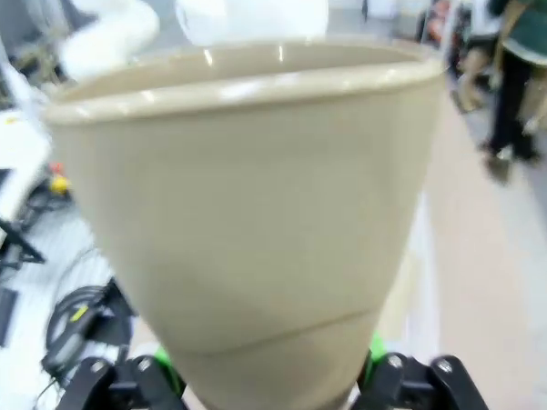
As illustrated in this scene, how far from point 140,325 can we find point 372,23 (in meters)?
3.511

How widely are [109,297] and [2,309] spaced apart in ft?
1.073

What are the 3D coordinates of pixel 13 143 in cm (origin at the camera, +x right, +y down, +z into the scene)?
(-87.7, -22.0, 86.0)

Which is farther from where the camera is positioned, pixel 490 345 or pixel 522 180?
pixel 522 180

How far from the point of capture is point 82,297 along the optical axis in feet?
1.877

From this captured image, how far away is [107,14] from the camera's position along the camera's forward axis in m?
0.525

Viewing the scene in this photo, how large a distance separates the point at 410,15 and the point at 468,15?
1.444m

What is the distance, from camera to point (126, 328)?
54.0 cm

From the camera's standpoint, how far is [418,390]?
81 mm

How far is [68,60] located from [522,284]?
1.826 m

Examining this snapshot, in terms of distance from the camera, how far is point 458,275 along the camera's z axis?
43.5cm

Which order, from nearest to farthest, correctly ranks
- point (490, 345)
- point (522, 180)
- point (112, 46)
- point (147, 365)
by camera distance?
point (147, 365) → point (490, 345) → point (112, 46) → point (522, 180)

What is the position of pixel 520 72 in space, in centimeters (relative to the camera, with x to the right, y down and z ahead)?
(123.7, -68.4, 124.0)

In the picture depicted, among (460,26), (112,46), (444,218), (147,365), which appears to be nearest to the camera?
(147,365)

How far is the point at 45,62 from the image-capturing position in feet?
7.562

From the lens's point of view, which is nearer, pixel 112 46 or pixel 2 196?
pixel 112 46

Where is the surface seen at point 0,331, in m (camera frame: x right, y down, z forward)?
(-0.627, 0.282, 0.530)

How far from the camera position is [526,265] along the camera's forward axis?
1264 millimetres

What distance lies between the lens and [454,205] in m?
0.516

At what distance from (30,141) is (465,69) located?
237.5 centimetres

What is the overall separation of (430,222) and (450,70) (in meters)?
2.442

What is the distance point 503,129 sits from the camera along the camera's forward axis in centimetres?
153.9

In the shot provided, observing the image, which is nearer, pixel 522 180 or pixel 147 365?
pixel 147 365
